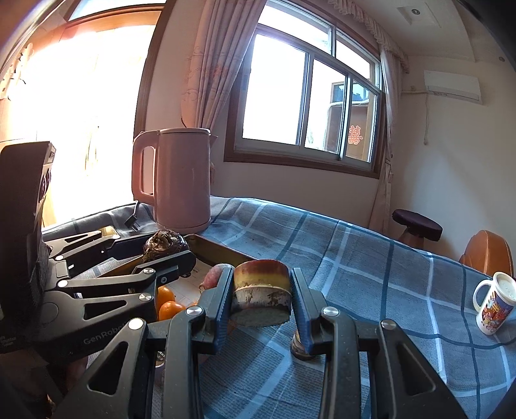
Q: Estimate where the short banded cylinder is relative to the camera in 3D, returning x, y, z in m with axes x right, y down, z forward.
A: (0.001, 0.034, 0.093)
